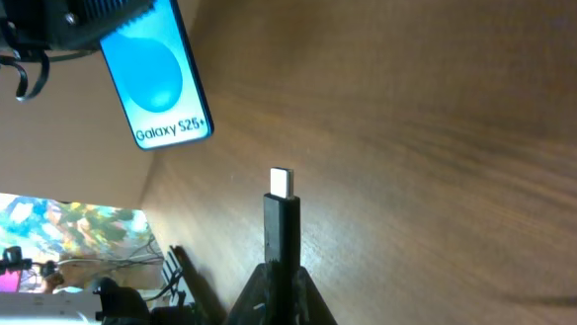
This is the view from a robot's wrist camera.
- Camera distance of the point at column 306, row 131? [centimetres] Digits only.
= 41.4
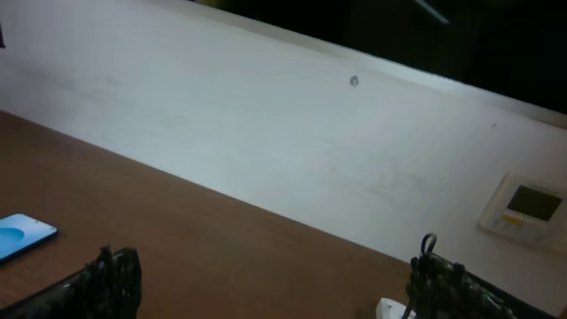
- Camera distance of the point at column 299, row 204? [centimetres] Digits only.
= 66.2
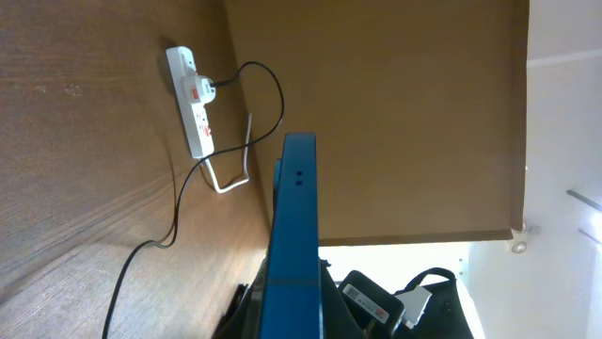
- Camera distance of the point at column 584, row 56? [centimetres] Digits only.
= 220.0
